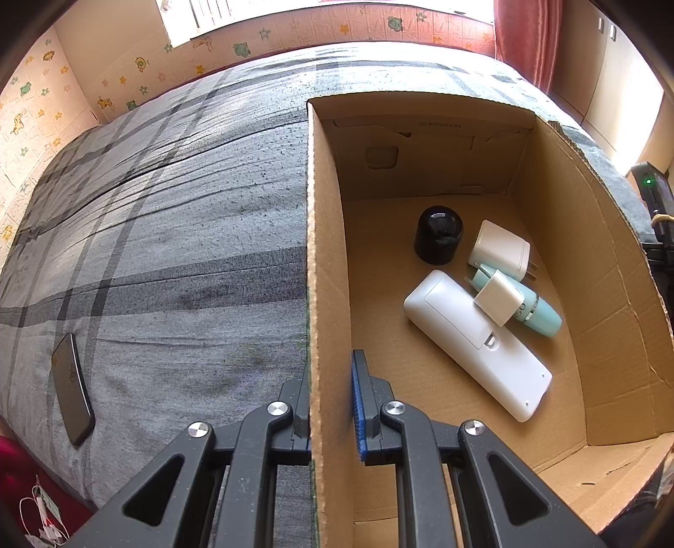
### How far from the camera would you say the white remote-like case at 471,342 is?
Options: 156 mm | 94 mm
156 mm

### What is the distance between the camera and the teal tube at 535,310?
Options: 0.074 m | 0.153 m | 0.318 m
0.153 m

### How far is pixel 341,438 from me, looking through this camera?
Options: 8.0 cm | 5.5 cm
8.0 cm

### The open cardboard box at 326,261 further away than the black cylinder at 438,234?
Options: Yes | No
No

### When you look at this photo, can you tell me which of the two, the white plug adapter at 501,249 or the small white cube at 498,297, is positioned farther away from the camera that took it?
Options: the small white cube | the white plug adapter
the white plug adapter

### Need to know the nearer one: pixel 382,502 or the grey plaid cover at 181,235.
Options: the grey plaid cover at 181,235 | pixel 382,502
pixel 382,502

